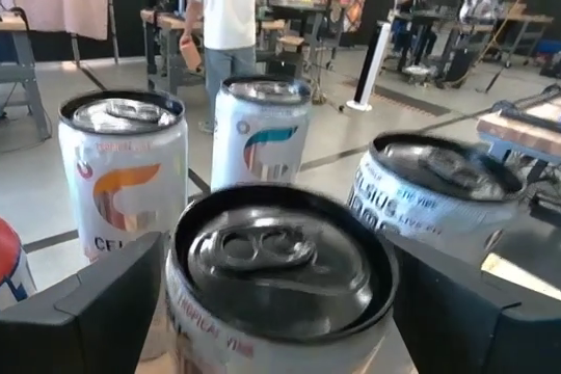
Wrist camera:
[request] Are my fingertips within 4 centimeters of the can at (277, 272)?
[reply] yes
